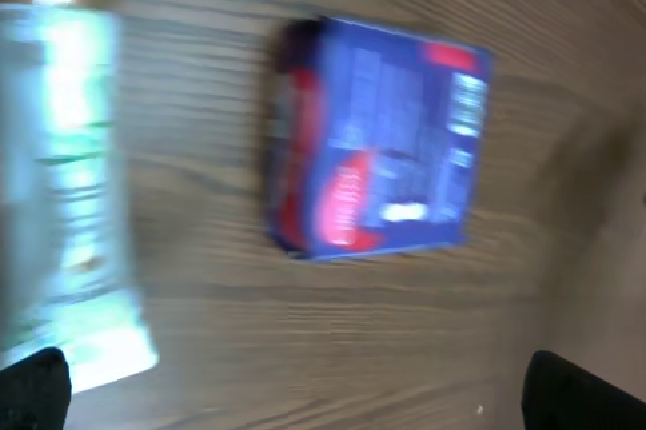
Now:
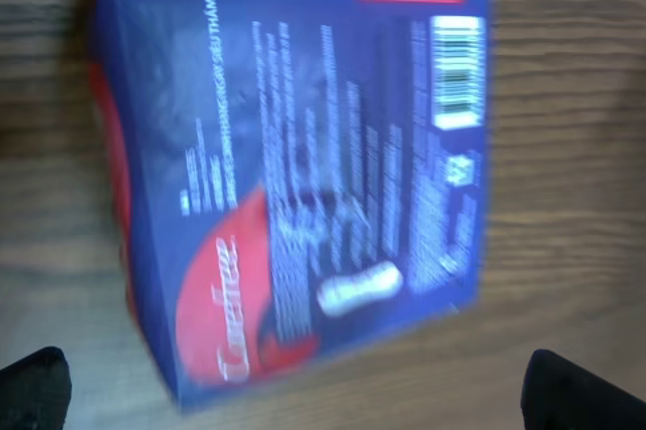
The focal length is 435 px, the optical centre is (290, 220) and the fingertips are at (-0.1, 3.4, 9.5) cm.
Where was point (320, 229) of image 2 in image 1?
[395, 173]
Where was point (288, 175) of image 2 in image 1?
[384, 140]
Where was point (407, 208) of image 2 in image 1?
[435, 174]
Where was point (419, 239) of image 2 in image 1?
[439, 193]
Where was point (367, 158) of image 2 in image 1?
[421, 141]
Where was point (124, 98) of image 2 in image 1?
[328, 88]
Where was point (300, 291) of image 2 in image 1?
[378, 205]
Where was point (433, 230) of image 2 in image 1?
[445, 190]
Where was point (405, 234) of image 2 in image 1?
[431, 188]
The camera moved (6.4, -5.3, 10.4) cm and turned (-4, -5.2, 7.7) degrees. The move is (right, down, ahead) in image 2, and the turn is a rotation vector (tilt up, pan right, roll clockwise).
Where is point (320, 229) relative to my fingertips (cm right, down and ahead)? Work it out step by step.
Match in image 1: (395, 173)
Lens distortion: small
With the camera's turn undone = (395, 173) rotated by (4, 5.2, -7.7) degrees = (429, 123)
Parallax in x = 429 - 320 = 109 px
Pixels from centre = 429 - 290 = 139 px
Depth = (focal length * move right - pixels from centre * move ahead) / parallax = (435 * 6.4 - 139 * 10.4) / 109 = (2784 - 1445.6) / 109 = 1338.4 / 109 = 12.3 cm
Right of the camera = (x - centre x) * depth / focal length = (320 - 290) * 12.3 / 435 = 0.8 cm
Down from the camera = (y - centre y) * depth / focal length = (229 - 220) * 12.3 / 435 = 0.3 cm
From the fingertips = (right, down, depth) - fingertips = (0.8, 0.3, 12.3) - (-0.1, 3.4, 9.5) = (0.9, -3.1, 2.8) cm
Would the fingertips close on that exact spot? no
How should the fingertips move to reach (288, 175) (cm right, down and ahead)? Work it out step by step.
Match in image 1: (384, 140)
Lens distortion: small
With the camera's turn undone = (384, 140) rotated by (4, 5.2, -7.7) degrees = (414, 91)
Parallax in x = 414 - 288 = 126 px
Pixels from centre = 414 - 290 = 124 px
Depth = (focal length * move right - pixels from centre * move ahead) / parallax = (435 * 6.4 - 124 * 10.4) / 126 = (2784 - 1289.6) / 126 = 1494.4 / 126 = 11.9 cm
Right of the camera = (x - centre x) * depth / focal length = (288 - 290) * 11.9 / 435 = -0.1 cm
Down from the camera = (y - centre y) * depth / focal length = (175 - 220) * 11.9 / 435 = -1.2 cm
From the fingertips = (right, down, depth) - fingertips = (-0.1, -1.2, 11.9) - (-0.1, 3.4, 9.5) = (0.0, -4.6, 2.4) cm
Would the fingertips close on that exact spot? no
